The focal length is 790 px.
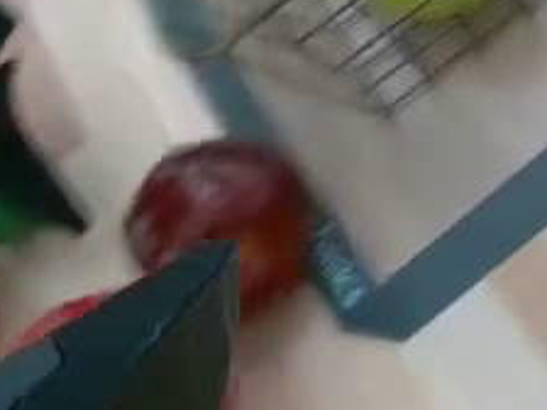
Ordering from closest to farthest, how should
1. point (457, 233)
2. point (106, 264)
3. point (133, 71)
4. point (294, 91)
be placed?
point (457, 233) < point (294, 91) < point (106, 264) < point (133, 71)

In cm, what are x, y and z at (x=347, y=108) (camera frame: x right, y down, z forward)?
(3.5, -4.4, 36.2)

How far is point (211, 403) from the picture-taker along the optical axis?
0.097m

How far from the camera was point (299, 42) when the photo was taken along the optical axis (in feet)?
1.278

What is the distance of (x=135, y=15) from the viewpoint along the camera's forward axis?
0.466 m

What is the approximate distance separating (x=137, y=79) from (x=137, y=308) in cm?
37.7

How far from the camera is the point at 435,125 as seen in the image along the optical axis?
33.4 cm

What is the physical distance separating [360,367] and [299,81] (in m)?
0.141

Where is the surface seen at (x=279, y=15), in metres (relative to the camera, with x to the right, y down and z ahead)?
(0.004, -0.097, 0.404)

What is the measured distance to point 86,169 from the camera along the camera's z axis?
44.6cm

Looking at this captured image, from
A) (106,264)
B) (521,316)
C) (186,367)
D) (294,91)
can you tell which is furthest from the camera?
(106,264)

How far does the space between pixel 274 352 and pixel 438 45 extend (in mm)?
152

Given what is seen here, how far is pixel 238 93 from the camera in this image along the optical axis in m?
0.402

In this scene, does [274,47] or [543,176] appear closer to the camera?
[543,176]

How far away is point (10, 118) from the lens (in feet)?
1.085

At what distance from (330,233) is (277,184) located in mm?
41

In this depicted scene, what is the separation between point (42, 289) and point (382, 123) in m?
0.203

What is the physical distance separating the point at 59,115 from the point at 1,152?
144 millimetres

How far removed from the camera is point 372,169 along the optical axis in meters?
0.346

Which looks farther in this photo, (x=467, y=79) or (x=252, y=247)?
(x=467, y=79)

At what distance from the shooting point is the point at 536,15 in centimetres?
32.4

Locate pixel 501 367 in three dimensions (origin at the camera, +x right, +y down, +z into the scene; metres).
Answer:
(0.084, 0.060, 0.289)

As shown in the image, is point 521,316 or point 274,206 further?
point 274,206
